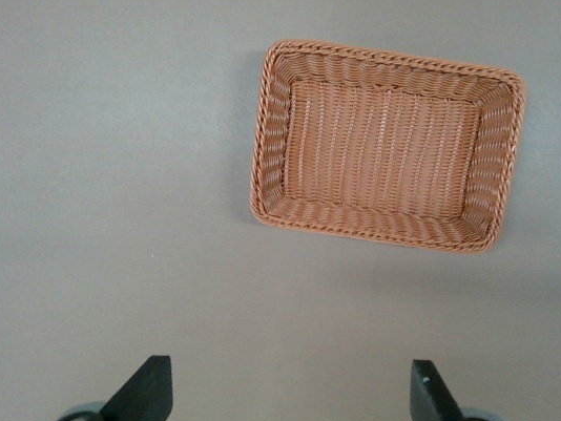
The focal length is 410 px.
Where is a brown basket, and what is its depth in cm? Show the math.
Position in the image: (390, 147)
Endpoints: (256, 128), (513, 165)
Apparent size = sqrt((513 - 256)^2 + (165 - 128)^2) = 260 px
True size ≈ 34.3 cm
Distance = focal length * true size / apparent size = 410 * 34.3 / 260 = 54.1 cm
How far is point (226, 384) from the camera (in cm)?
66.7
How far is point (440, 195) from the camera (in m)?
0.606
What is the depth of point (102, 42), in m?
0.579
